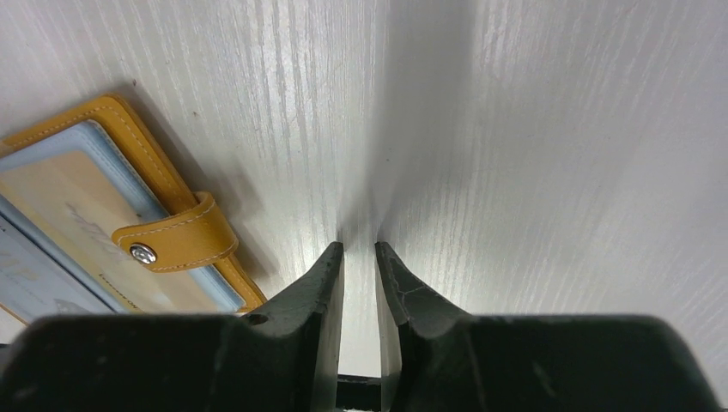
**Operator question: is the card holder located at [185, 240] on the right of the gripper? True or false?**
False.

